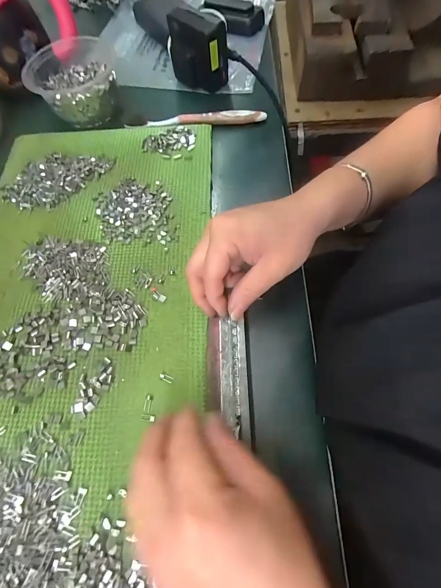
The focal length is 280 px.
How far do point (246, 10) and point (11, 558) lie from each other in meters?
0.699

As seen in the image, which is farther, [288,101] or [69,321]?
[288,101]

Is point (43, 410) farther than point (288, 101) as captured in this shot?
No

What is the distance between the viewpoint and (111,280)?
11.10 inches

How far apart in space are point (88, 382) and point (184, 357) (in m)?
0.084

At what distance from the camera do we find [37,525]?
0.203 metres

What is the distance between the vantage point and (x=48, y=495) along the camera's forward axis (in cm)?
21.0

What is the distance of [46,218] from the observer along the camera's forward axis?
318 mm

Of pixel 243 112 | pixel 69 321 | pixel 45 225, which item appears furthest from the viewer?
pixel 243 112

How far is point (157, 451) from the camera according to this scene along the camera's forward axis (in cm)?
16.3

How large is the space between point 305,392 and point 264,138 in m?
0.315

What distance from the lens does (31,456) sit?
0.222m

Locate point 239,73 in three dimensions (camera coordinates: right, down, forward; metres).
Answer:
(0.027, -0.318, 0.409)

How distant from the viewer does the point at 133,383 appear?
0.242 metres

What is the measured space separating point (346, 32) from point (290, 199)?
0.979 feet

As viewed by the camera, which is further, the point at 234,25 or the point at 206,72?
the point at 234,25

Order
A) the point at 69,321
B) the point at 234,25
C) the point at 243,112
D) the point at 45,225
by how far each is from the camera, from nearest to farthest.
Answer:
1. the point at 69,321
2. the point at 45,225
3. the point at 243,112
4. the point at 234,25

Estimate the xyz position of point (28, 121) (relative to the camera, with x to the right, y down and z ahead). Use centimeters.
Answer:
(-30.1, -27.0, 44.4)

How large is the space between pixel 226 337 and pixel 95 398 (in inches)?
4.76

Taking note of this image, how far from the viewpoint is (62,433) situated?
229mm

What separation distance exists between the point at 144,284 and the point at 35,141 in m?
0.273

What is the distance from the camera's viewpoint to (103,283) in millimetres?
280

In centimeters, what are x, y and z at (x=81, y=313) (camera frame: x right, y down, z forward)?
(-13.1, 1.8, 26.8)
